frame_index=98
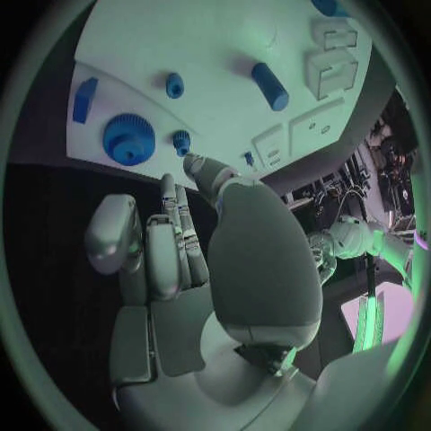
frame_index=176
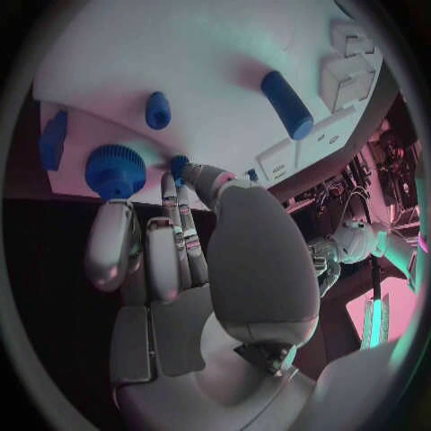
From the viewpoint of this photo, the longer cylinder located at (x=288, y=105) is 4.7 cm away.
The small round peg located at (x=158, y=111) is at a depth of 4.5 cm.
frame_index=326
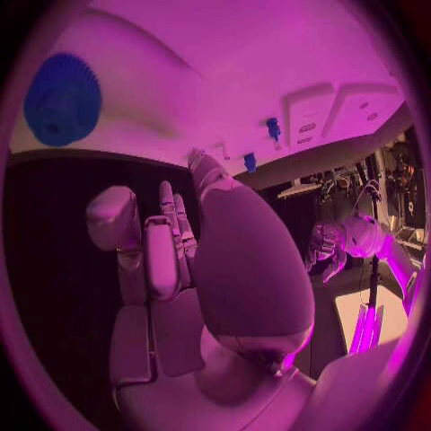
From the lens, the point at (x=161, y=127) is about 9.4 cm away.
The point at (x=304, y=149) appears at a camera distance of 18.7 cm.
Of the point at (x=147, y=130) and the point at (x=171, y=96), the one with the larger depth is the point at (x=147, y=130).
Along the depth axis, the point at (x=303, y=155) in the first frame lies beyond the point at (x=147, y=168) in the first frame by 6.9 cm.
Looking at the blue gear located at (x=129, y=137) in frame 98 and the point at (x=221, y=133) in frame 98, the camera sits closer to the blue gear located at (x=129, y=137) in frame 98.
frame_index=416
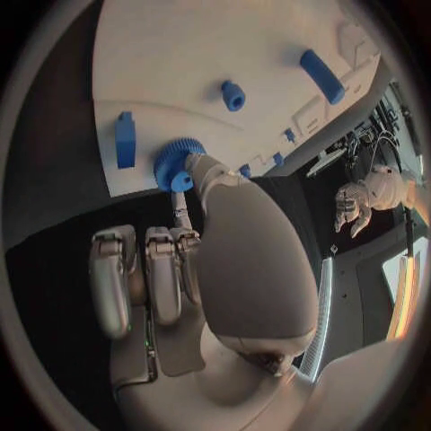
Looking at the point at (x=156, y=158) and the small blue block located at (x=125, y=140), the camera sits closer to the small blue block located at (x=125, y=140).
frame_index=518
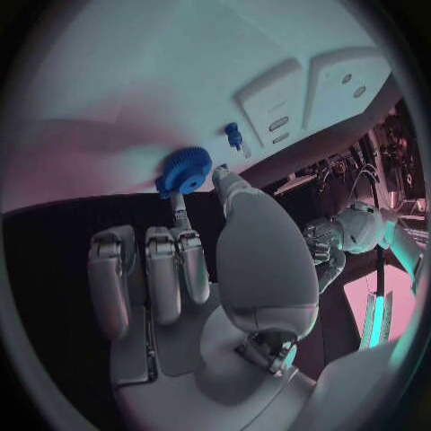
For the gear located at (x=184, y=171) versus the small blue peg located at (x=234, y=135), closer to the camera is the small blue peg.
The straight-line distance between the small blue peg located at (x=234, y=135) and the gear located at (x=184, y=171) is 5.8 cm.
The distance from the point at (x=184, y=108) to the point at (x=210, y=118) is 2.6 cm.
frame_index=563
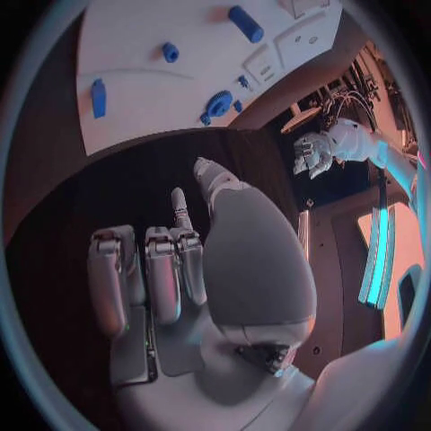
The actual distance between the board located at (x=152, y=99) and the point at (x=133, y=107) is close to 2.8 cm.
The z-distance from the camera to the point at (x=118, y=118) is 10.9 cm.
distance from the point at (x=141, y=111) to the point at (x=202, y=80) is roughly 9.6 cm
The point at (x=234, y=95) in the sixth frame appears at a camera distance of 21.5 cm.
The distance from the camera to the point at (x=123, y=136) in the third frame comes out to 8.5 cm.
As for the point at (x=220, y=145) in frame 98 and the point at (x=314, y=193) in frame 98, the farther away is the point at (x=314, y=193) in frame 98.
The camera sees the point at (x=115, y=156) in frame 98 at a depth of 10.0 cm.
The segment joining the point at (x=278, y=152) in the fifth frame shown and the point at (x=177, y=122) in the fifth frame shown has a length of 19.6 cm.
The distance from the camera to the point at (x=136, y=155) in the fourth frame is 9.2 cm.
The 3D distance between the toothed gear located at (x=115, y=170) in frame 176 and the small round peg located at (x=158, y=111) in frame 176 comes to 6.7 cm.
